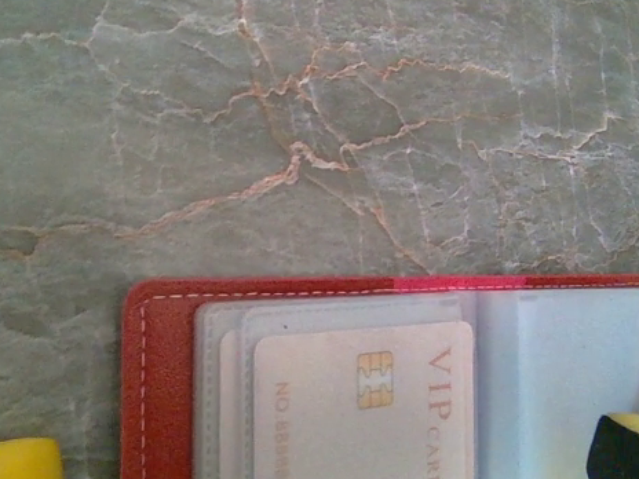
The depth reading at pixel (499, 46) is 14.7 centimeters.
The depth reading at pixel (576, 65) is 16.1 centimeters.
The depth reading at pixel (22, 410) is 9.3 centimeters.
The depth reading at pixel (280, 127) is 11.7 centimeters.
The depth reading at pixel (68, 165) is 9.8 centimeters.
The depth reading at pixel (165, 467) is 9.9 centimeters.
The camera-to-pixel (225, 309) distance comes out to 10.3 centimeters.
